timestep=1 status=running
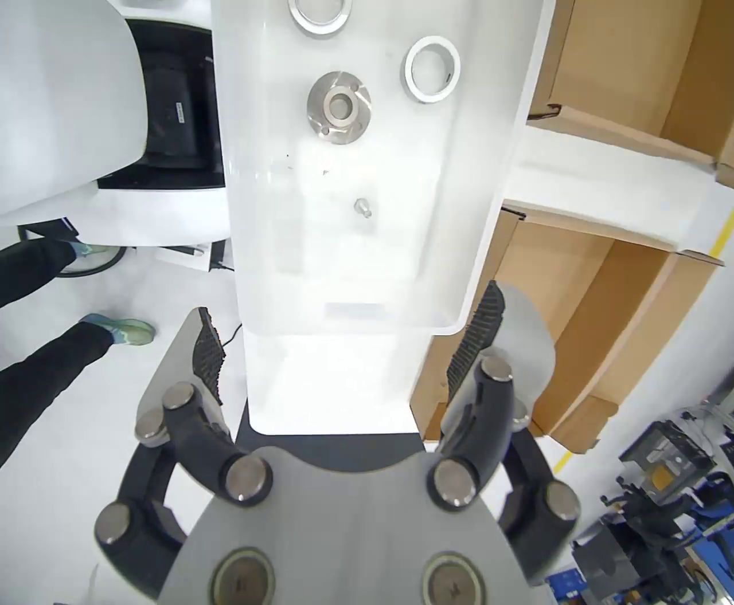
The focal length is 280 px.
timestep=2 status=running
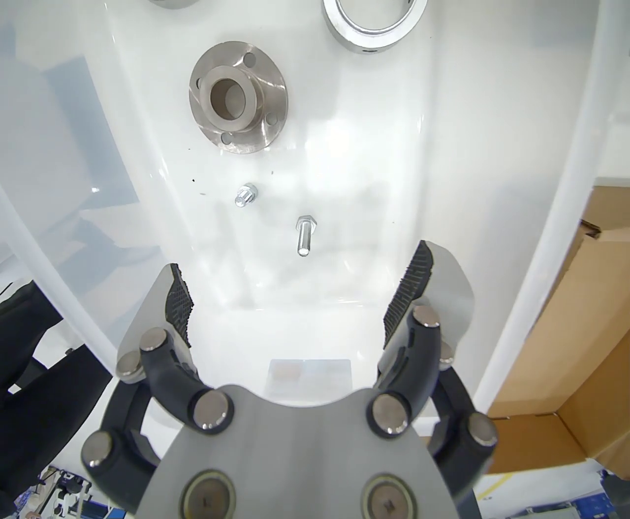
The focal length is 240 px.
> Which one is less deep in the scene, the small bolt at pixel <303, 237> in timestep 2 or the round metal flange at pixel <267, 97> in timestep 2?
round metal flange
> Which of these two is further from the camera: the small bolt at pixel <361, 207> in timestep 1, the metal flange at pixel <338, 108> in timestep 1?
small bolt
